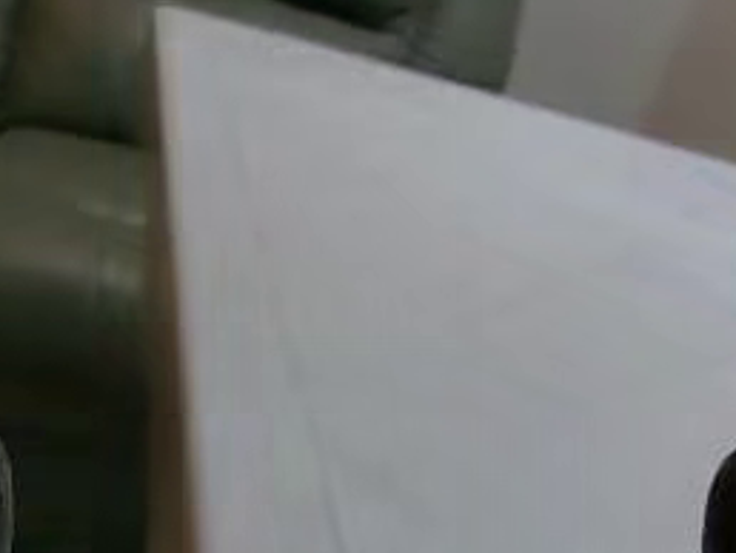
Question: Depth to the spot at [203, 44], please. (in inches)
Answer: The camera sees the spot at [203, 44] at a depth of 27.7 in.

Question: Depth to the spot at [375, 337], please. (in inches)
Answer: The camera sees the spot at [375, 337] at a depth of 15.5 in.

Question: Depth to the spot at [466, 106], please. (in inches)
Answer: The camera sees the spot at [466, 106] at a depth of 31.1 in.

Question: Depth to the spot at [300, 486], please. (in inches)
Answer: The camera sees the spot at [300, 486] at a depth of 11.2 in.

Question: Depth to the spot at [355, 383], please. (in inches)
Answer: The camera sees the spot at [355, 383] at a depth of 13.9 in.

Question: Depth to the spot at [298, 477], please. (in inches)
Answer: The camera sees the spot at [298, 477] at a depth of 11.4 in.

